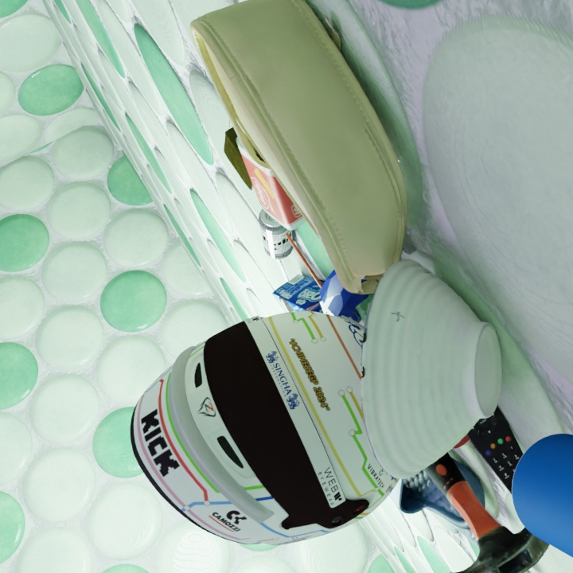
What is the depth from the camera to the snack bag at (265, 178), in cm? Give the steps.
Edges: (237, 140), (297, 226)
True size parallel to the image plane ≈ 12.8 cm
Apparent size = √((297 - 237)² + (226 - 140)²) = 105 px
Focal length ≈ 730 px
Depth = focal length · true size / apparent size = 730 · 12.8 / 105 = 89.0 cm
